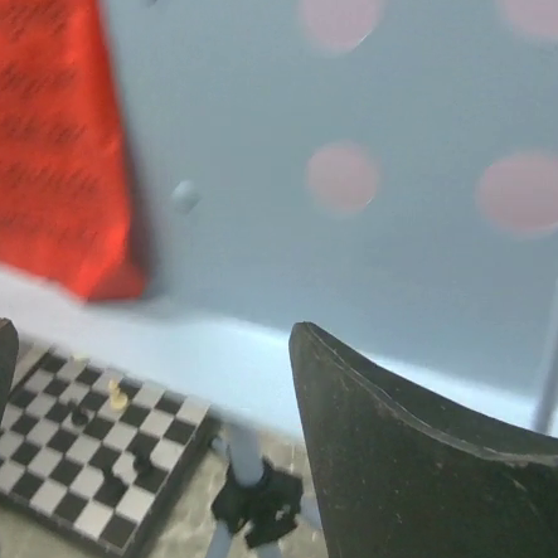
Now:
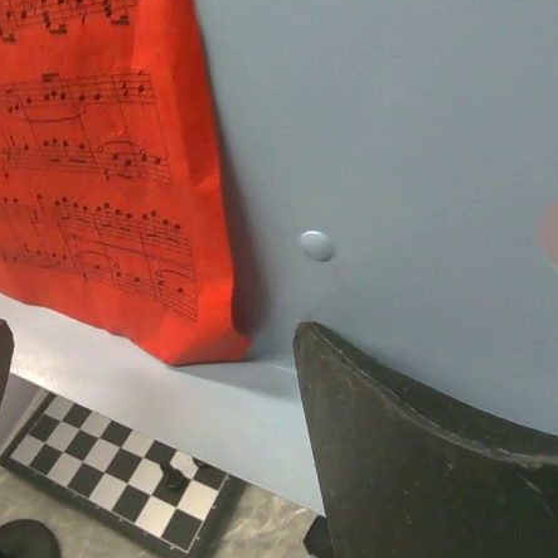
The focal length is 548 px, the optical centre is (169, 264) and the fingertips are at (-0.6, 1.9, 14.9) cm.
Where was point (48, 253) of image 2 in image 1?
[0, 213]
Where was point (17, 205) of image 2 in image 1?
out of view
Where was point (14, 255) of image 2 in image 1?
out of view
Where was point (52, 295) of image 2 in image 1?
[2, 250]
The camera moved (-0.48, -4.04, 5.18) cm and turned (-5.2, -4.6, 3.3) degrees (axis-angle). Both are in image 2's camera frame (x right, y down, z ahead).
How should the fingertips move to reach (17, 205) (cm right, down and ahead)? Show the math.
Match in image 1: out of view, so can't triangulate
Estimated depth ≈ 19.0 cm
Right of the camera = (x - centre x) * depth / focal length = (17 - 169) * 19.0 / 548 = -5.3 cm
Down from the camera = (y - centre y) * depth / focal length = (205 - 264) * 19.0 / 548 = -2.0 cm
From the fingertips = (right, down, depth) - fingertips = (-5.3, -2.0, 19.0) - (-0.6, 1.9, 14.9) = (-4.7, -3.9, 4.1) cm
Would the fingertips close on that exact spot? no
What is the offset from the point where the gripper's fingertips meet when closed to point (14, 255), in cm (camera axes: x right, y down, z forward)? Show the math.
Match in image 1: out of view, so can't triangulate
Estimated depth ≈ 21.4 cm
Right of the camera = (x - centre x) * depth / focal length = (14 - 169) * 21.4 / 548 = -6.1 cm
Down from the camera = (y - centre y) * depth / focal length = (255 - 264) * 21.4 / 548 = -0.4 cm
From the fingertips = (right, down, depth) - fingertips = (-6.1, -0.4, 21.4) - (-0.6, 1.9, 14.9) = (-5.5, -2.3, 6.5) cm
Would the fingertips close on that exact spot? no
